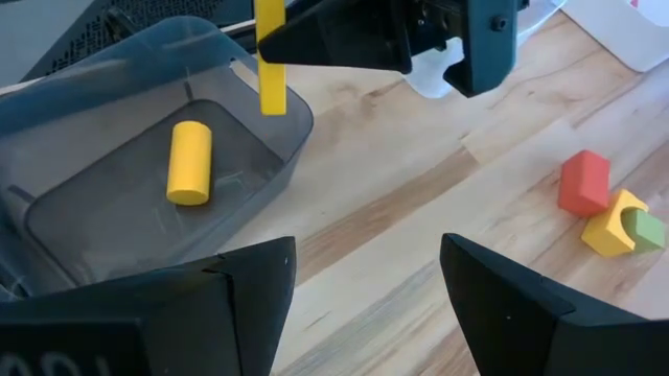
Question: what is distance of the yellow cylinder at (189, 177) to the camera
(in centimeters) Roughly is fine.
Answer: 25 centimeters, roughly.

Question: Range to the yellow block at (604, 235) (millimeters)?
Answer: Roughly 319 millimeters from the viewpoint.

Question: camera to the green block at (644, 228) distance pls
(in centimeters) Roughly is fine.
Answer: It's about 32 centimeters away.

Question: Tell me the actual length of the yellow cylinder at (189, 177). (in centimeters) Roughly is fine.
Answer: Around 7 centimeters long.

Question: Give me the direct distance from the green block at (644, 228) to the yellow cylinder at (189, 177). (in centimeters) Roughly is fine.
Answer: Estimated: 41 centimeters.

